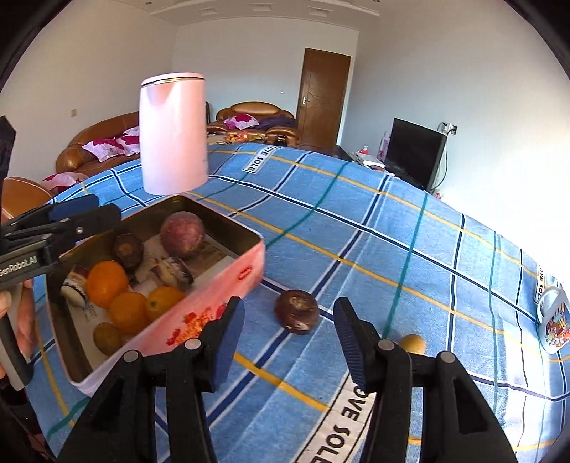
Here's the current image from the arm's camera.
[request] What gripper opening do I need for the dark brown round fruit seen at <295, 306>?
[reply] ~3.5 cm
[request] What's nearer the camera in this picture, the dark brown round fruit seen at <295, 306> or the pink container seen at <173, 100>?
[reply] the dark brown round fruit
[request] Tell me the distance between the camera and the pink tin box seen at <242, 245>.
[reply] ~22.0 cm
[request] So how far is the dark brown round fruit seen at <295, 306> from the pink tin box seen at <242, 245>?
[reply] ~8.8 cm
